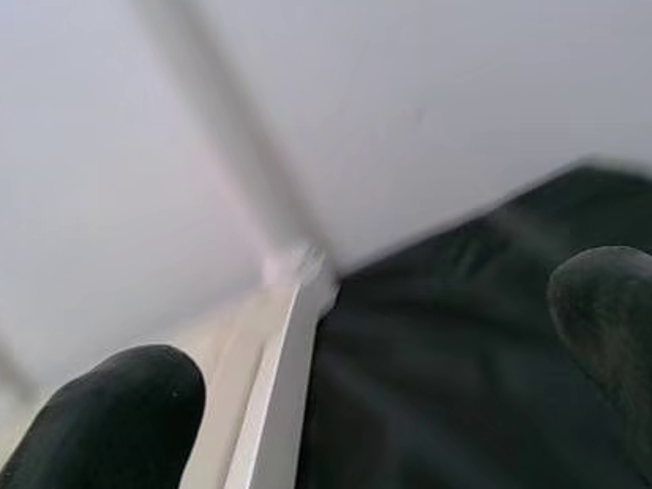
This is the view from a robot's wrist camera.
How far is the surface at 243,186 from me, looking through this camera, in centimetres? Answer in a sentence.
From the viewpoint of this photo, the surface at 243,186 is 55.8 cm away.
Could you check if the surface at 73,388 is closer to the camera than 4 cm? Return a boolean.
False
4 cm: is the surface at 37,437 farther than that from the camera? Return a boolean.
True
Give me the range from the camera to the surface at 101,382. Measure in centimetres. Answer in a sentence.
From the viewpoint of this photo, the surface at 101,382 is 8.5 cm away.
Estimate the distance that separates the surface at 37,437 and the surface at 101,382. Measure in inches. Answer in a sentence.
The surface at 37,437 and the surface at 101,382 are 0.5 in apart.
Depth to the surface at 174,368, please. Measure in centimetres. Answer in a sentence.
From the viewpoint of this photo, the surface at 174,368 is 9.6 cm away.
